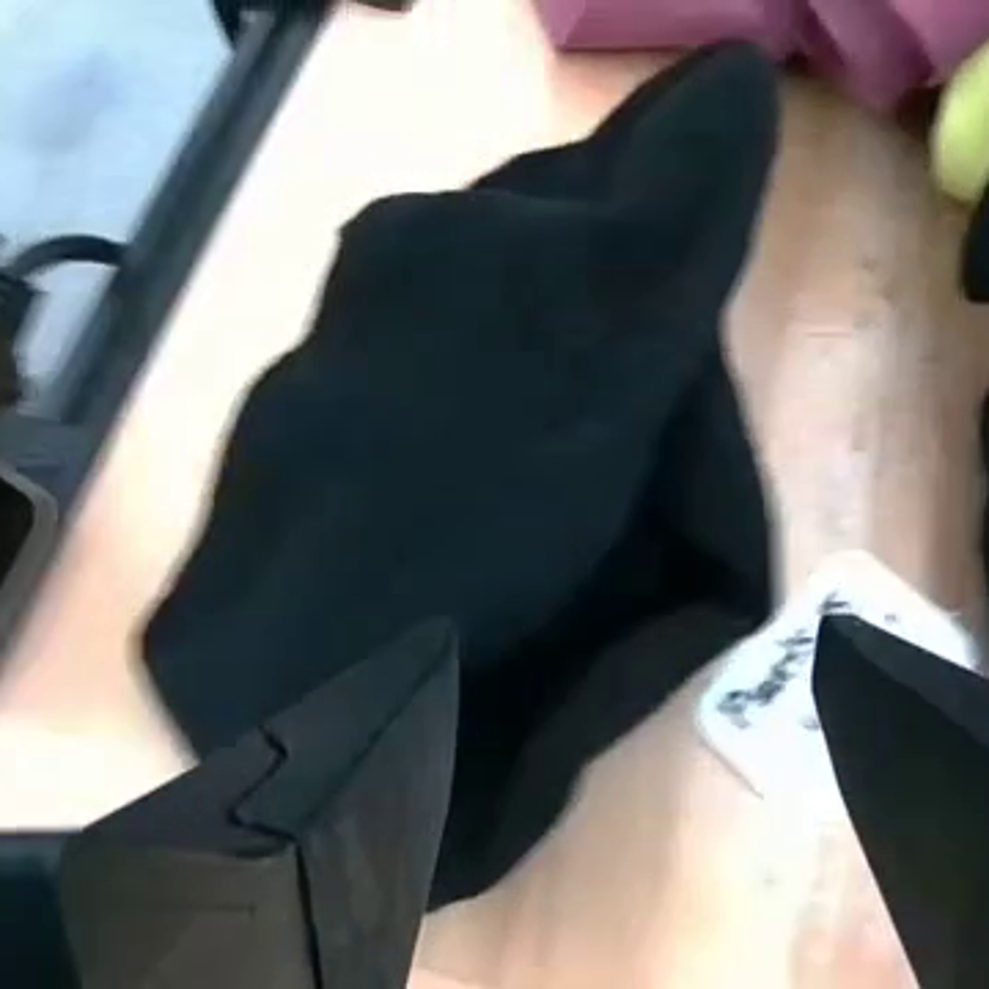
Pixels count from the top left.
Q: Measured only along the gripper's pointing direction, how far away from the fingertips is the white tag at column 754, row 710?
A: 5.1 centimetres.
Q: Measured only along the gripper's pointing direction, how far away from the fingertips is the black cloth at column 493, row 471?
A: 4.0 centimetres.
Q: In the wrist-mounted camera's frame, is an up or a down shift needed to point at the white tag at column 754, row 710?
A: Down.
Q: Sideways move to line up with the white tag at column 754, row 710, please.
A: Right 2.9 centimetres.
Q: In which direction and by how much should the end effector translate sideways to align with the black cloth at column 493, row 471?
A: Left 1.9 centimetres.
